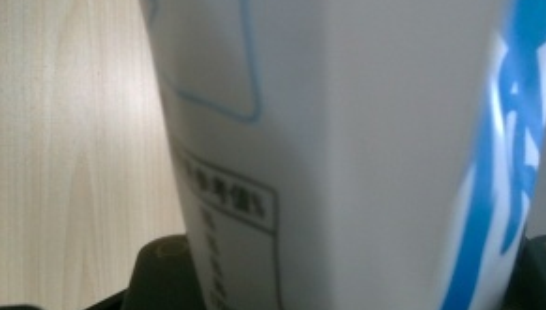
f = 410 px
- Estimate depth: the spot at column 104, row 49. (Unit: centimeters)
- Approximately 21.5 cm
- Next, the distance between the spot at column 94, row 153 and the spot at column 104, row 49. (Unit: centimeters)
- Approximately 5.3 cm
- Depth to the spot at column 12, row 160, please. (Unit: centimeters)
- Approximately 16.1 cm
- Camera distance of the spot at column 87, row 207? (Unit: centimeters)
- Approximately 20.6 cm
